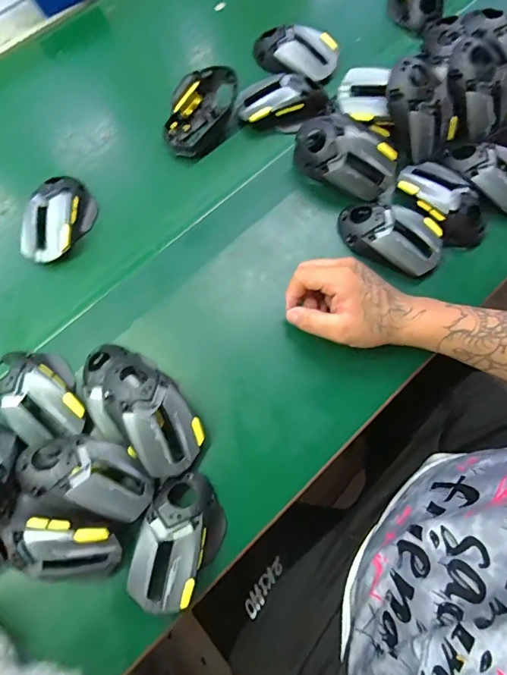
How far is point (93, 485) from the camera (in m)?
0.390
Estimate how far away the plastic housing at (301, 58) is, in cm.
60.4
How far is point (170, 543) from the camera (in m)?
0.399
